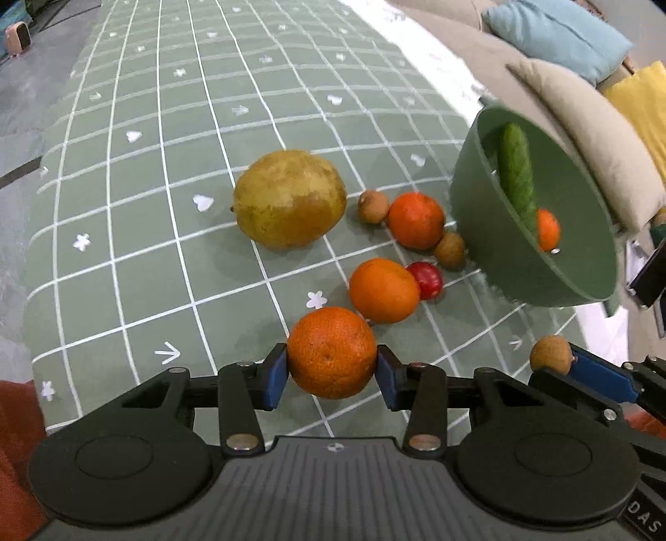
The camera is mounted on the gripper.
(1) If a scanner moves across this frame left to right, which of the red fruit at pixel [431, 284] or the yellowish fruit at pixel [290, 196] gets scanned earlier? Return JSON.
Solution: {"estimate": "the yellowish fruit"}
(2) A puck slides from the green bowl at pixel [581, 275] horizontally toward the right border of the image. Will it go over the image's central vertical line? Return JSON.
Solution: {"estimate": "no"}
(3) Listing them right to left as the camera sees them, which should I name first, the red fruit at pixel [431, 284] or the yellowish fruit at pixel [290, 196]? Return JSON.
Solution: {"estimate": "the red fruit"}
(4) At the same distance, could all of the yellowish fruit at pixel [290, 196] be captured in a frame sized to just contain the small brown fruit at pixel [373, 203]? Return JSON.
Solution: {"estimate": "no"}
